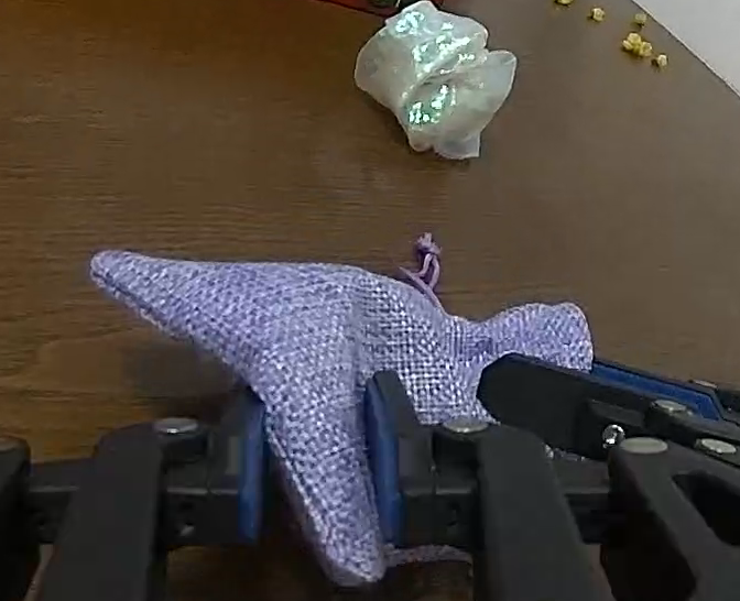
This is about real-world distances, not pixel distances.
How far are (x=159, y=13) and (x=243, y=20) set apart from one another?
0.151ft

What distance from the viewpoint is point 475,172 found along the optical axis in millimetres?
368

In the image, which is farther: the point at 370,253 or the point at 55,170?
the point at 370,253

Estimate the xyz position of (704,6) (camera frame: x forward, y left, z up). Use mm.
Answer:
(806, -370, 310)

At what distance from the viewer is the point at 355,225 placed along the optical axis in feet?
0.97

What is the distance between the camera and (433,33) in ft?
1.10

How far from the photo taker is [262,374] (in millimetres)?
161

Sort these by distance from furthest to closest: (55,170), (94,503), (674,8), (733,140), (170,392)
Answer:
(674,8)
(733,140)
(55,170)
(170,392)
(94,503)

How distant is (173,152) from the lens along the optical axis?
276mm

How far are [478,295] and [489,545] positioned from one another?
0.741 feet

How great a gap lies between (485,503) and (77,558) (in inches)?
1.68

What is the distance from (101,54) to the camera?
0.976ft

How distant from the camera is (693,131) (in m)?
0.59

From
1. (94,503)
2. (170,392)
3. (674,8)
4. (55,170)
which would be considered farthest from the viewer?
(674,8)

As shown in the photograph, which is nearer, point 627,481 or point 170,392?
point 627,481

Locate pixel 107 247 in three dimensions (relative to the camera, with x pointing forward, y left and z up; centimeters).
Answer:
(23.1, 7.6, 1.5)

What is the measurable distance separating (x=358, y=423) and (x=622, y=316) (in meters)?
0.21

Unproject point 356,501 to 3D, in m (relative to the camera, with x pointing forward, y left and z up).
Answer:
(0.151, 0.002, -0.038)

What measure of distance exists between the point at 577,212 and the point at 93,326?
25.7 cm

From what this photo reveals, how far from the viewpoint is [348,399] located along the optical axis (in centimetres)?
15.9

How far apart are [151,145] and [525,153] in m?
0.21

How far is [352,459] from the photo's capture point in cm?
15.4

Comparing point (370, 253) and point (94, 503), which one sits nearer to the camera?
point (94, 503)
